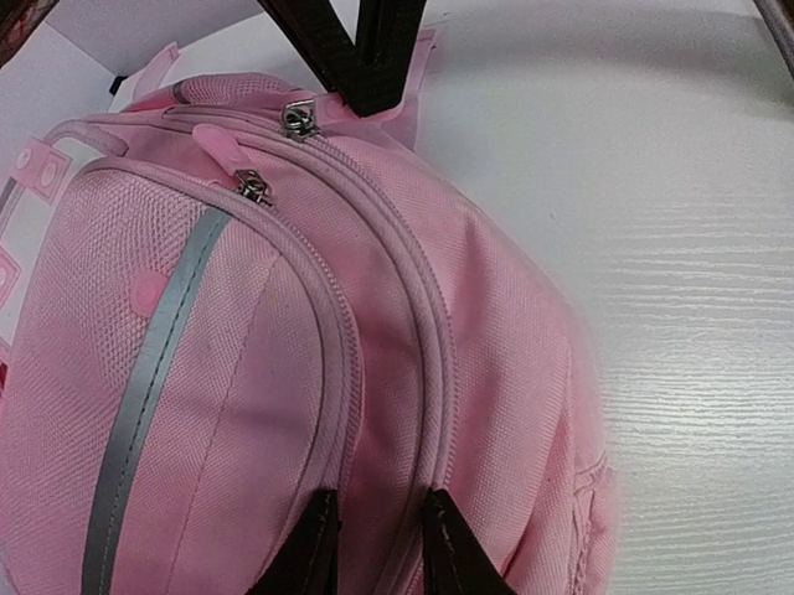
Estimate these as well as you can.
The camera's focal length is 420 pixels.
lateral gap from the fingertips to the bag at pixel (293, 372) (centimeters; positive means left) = 2.2
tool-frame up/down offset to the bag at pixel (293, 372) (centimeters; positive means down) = -2.9
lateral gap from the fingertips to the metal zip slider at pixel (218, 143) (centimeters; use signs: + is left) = 5.3
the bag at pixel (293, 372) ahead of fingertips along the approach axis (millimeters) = 15
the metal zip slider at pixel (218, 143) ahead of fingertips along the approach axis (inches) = 2.6
